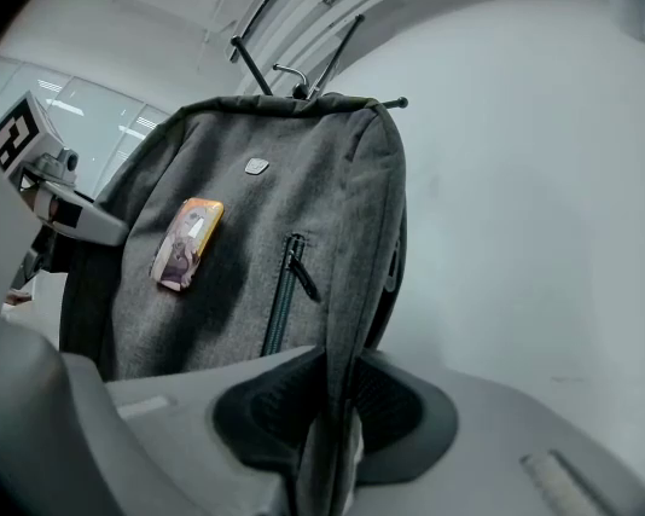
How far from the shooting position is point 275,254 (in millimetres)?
138

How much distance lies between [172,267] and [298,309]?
0.394ft

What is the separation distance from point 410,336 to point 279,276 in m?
0.268

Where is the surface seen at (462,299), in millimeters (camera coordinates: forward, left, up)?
(238, -220, -66)

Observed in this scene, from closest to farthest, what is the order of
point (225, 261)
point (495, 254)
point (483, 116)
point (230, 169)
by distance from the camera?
point (225, 261)
point (230, 169)
point (495, 254)
point (483, 116)

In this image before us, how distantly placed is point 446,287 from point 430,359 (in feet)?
0.407

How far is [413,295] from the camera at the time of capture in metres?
0.301

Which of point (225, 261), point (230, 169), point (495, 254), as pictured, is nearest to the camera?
point (225, 261)

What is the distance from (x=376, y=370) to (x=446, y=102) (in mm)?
622

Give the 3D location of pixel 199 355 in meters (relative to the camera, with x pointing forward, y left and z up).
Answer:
(0.124, 0.100, -0.078)

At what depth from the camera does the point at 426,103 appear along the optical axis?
1.256 ft

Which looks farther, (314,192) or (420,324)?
(420,324)

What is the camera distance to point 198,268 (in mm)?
138

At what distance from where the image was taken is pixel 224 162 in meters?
0.168

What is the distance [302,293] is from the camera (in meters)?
0.126

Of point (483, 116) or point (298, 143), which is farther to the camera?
point (483, 116)

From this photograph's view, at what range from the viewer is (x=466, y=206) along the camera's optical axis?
0.868ft

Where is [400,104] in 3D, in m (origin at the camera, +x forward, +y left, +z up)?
(0.261, -0.139, 0.289)

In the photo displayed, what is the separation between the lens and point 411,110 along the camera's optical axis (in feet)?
1.384

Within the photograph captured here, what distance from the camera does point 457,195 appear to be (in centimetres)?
28.2

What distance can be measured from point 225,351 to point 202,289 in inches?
2.05

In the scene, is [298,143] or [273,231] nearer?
[273,231]

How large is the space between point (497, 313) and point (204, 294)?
0.357m
